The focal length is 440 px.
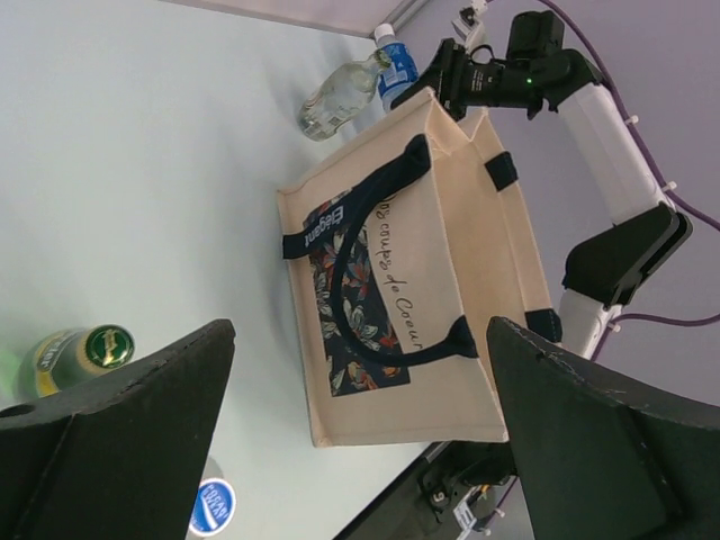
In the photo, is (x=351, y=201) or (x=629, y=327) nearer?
(x=351, y=201)

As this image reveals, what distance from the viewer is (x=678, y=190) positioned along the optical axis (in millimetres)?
672

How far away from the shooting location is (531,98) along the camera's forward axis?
59.7 centimetres

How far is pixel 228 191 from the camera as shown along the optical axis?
1.802ft

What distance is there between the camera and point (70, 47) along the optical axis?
1.552ft

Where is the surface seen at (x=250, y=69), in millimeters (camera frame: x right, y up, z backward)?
(-166, 298, -637)

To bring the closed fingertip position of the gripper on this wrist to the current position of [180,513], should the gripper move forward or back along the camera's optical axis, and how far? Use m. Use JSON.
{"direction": "back", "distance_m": 0.043}

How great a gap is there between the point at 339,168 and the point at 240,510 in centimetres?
38.6

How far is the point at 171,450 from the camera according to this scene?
10.2 cm

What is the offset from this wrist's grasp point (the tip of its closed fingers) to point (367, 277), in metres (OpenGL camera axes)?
(0.006, 0.014, -0.306)

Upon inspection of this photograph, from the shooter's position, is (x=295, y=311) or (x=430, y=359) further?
(x=295, y=311)

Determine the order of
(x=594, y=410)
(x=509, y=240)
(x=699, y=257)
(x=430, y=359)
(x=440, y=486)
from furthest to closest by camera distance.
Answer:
(x=699, y=257), (x=440, y=486), (x=509, y=240), (x=430, y=359), (x=594, y=410)

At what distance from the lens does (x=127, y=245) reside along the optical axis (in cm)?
45.0

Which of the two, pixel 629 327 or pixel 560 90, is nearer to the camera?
pixel 560 90

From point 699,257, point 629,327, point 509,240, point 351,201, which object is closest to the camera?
point 351,201

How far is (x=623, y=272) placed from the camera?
483mm

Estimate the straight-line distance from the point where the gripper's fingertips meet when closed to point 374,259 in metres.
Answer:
0.295

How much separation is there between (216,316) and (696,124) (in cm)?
72.5

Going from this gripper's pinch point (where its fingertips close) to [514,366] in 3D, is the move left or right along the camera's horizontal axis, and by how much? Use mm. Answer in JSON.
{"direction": "right", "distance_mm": 44}

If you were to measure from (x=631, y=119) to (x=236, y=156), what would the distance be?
596mm

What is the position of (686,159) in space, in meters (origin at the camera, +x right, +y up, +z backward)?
(0.489, 0.173, -0.658)

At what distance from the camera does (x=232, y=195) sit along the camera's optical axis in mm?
551

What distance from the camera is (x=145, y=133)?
0.500 m

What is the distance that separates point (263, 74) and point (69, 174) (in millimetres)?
330

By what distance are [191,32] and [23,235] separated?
0.360 metres

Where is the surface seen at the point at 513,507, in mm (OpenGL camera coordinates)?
(246, -385, -716)

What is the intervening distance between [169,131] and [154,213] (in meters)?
0.112
